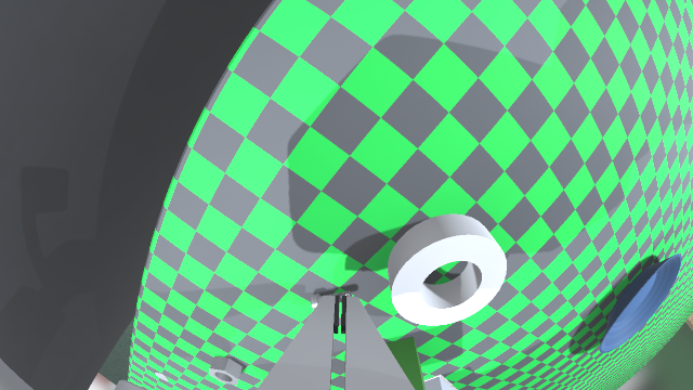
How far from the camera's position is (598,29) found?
8.1 centimetres

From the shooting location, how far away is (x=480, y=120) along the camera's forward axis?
0.11 metres

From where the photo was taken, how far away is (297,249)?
136 mm

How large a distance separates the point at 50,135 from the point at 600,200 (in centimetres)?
53.2

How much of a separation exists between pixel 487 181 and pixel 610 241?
137 mm

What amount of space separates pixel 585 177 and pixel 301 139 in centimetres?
15.8

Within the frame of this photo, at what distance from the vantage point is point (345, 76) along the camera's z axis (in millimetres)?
101

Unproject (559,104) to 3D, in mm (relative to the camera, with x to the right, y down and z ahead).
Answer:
(105, -44, 101)

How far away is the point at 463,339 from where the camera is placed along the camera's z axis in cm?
16.9

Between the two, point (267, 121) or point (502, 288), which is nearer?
point (267, 121)

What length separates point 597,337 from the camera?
0.633ft

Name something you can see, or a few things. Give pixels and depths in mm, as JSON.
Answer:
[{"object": "plate", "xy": [631, 293], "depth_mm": 143}, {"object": "nut", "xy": [225, 367], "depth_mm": 176}]

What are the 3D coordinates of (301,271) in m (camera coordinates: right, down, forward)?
(-0.024, 0.041, 0.141)

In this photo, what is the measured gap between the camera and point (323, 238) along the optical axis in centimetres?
13.2

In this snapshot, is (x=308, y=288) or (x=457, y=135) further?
(x=308, y=288)

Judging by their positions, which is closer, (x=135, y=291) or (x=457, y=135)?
(x=457, y=135)

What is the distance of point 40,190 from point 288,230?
15.35 inches

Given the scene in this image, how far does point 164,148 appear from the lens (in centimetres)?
55.6
